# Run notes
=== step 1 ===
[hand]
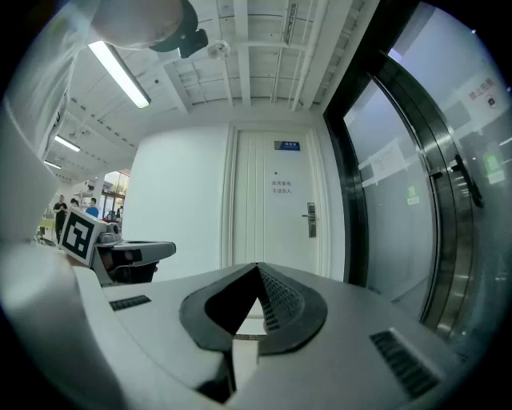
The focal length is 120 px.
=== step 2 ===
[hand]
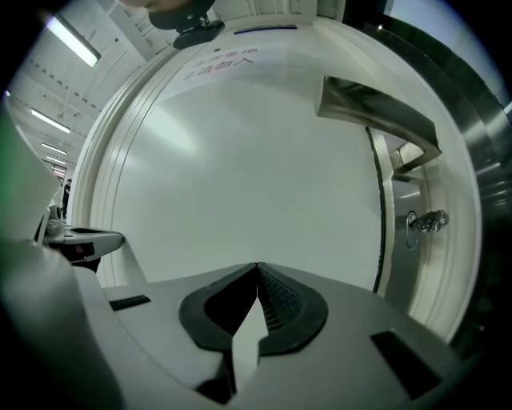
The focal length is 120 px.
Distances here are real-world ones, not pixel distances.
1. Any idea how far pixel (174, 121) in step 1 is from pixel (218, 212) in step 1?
~1452 mm.
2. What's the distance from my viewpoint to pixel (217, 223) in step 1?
~1056 mm.
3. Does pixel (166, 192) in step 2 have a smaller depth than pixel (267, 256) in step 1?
Yes.
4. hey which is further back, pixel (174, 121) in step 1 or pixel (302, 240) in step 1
Pixel (174, 121) in step 1.
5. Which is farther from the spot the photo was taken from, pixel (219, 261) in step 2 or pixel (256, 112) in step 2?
Pixel (256, 112) in step 2.
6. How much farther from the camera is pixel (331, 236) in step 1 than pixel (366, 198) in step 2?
933 mm.
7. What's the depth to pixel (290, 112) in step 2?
~123 mm.
